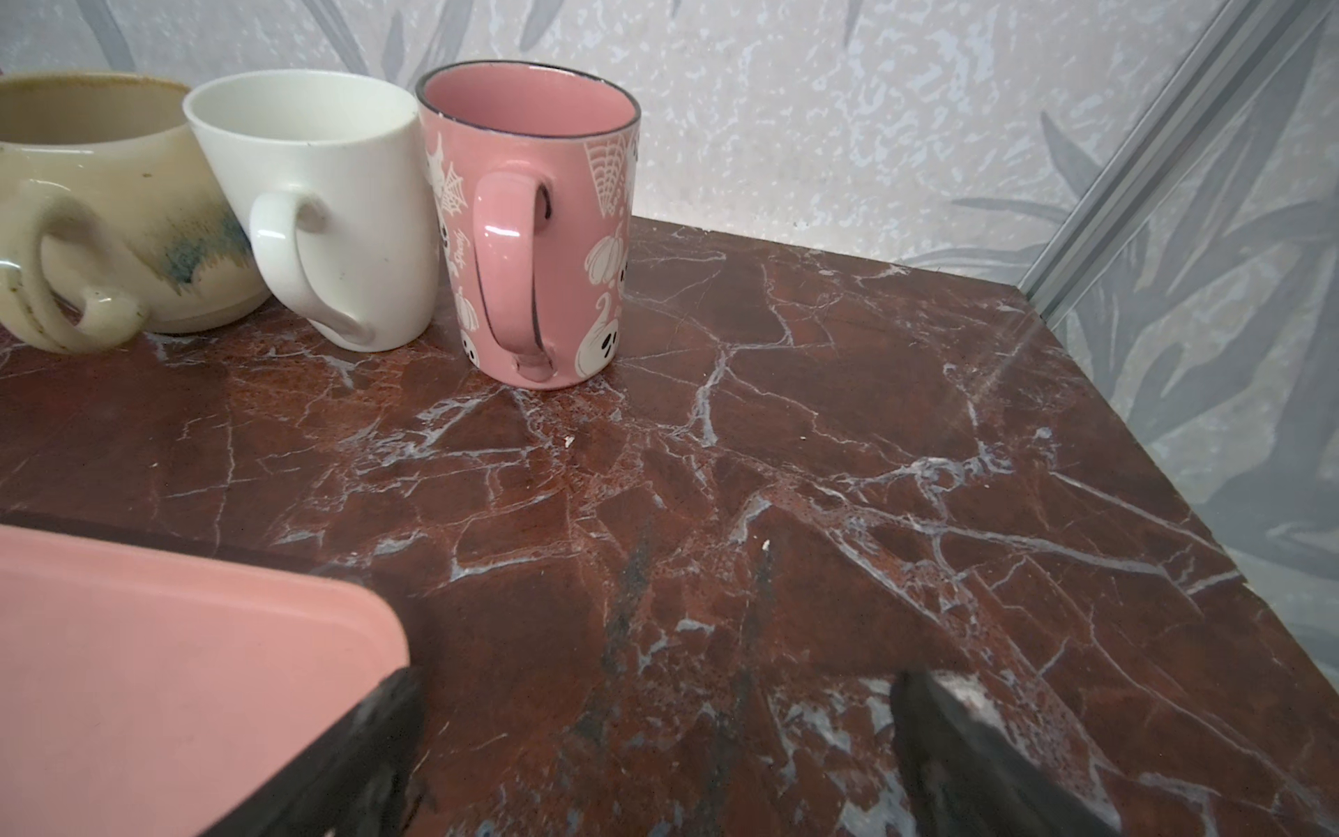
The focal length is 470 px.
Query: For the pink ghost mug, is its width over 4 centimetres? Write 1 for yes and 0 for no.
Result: 1
